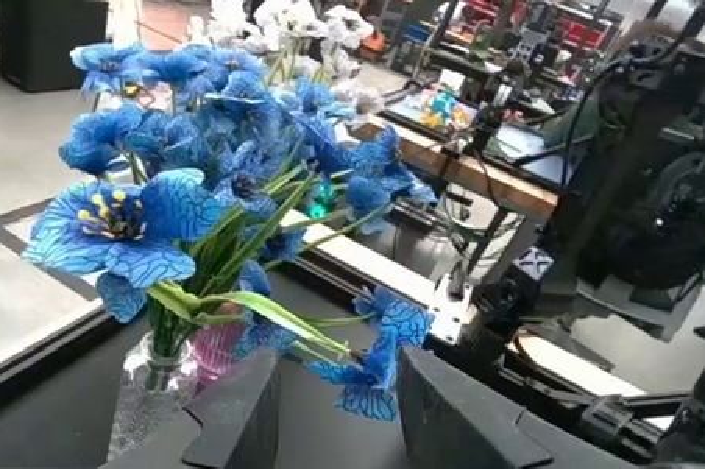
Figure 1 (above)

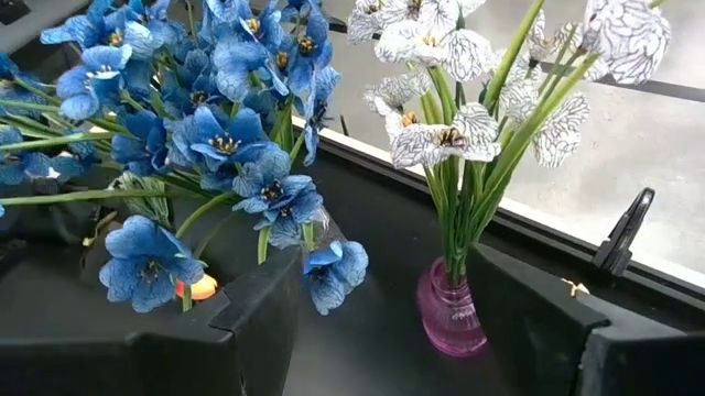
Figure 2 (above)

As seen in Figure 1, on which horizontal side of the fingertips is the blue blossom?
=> Left
